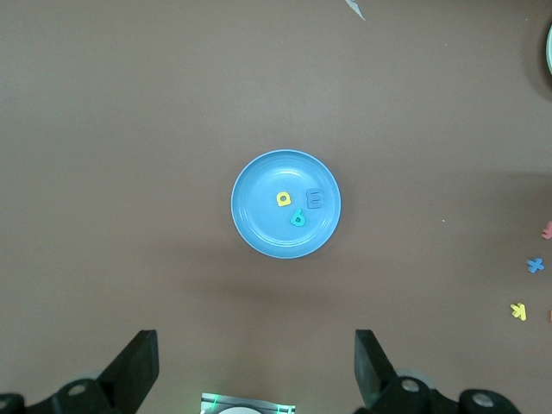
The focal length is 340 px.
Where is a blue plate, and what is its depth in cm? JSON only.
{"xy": [259, 233], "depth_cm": 62.2}
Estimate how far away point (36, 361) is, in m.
0.689
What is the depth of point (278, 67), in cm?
59.2
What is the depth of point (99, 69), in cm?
60.1
